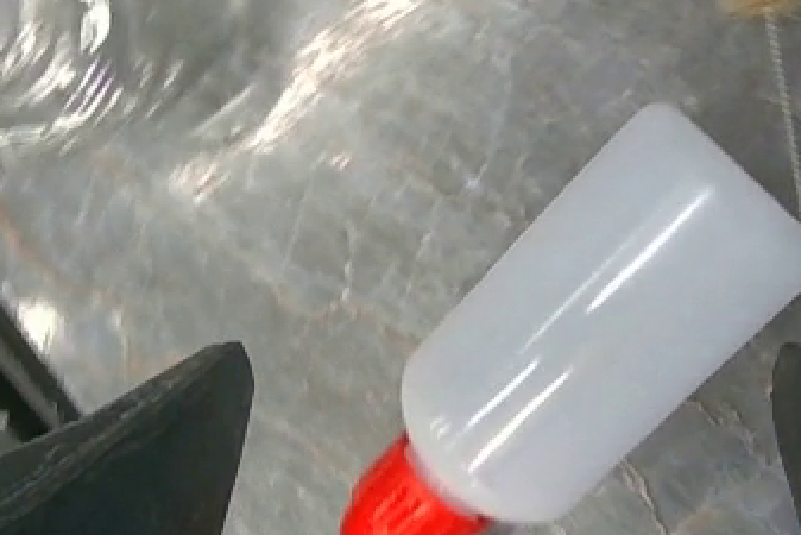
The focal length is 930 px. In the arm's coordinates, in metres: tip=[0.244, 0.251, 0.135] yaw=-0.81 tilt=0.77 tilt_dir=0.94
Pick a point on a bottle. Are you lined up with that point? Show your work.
Bottle: pixel (659, 260)
Going straight down, the gripper lands at: (563, 288)
Offset right in the image ≈ 0.022 m
Offset up in the image ≈ 0.008 m
Image right, in the arm's axes = (cos(yaw), sin(yaw)) = (cos(-0.81), sin(-0.81)) = (0.689, -0.724)
Image up, in the arm's axes = (-sin(yaw), cos(yaw)) = (0.724, 0.689)
Move = offset right × image right + offset up × image up = 0.022 × (0.689, -0.724) + 0.008 × (0.724, 0.689) = (0.021, -0.010) m
Goal = tip + move = (0.244, 0.251) + (0.021, -0.010) = (0.265, 0.241) m
Length of the move = √(0.021² + (-0.010)²) = 0.023 m
Lined up (within 0.02 m)? 0.023 ≥ 0.02, so no
